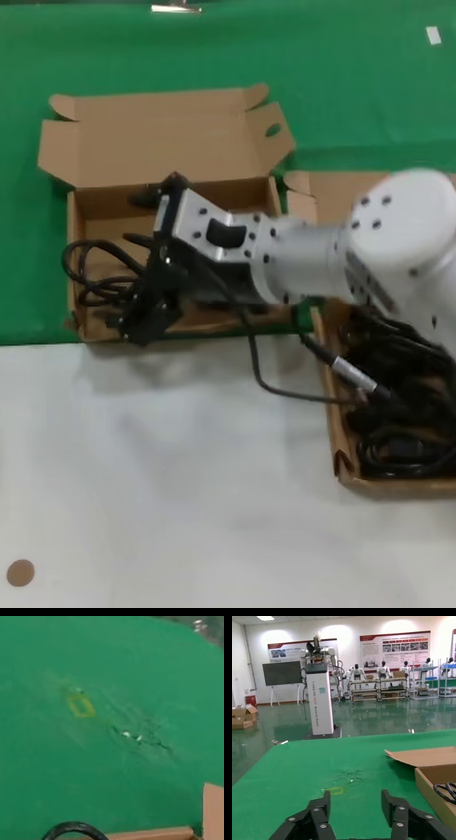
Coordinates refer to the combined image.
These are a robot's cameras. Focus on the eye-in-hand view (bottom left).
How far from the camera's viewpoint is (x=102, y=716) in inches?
18.84

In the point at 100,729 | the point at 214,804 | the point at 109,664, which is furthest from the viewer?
the point at 109,664

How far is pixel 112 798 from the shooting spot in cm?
38.3

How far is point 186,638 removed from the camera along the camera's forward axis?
2.663ft

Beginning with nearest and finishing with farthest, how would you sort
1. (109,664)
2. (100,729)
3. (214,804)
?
(214,804), (100,729), (109,664)

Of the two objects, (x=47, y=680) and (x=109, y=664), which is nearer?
(x=47, y=680)

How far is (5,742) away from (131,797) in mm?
131

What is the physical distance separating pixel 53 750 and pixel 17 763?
0.154 ft

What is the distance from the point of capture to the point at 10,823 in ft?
1.01

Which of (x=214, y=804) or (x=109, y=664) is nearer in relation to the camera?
(x=214, y=804)

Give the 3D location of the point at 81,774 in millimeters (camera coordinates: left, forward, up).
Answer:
(30, 390, -44)

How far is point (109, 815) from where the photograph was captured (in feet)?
1.20

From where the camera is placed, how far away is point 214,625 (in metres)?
4.05

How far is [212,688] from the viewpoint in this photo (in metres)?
0.68

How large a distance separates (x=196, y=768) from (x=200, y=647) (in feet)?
1.27

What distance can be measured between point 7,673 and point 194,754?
24.2 centimetres

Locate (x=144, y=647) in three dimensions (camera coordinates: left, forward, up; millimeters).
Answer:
(-53, 691, 135)

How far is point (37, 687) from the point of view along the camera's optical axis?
0.47 meters

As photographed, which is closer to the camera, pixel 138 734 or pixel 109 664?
pixel 138 734

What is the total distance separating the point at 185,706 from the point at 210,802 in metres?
0.26

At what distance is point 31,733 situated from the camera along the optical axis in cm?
40.1

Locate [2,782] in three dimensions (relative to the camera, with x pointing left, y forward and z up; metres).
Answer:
(0.092, 0.336, -0.046)

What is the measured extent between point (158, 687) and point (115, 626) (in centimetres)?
16.6
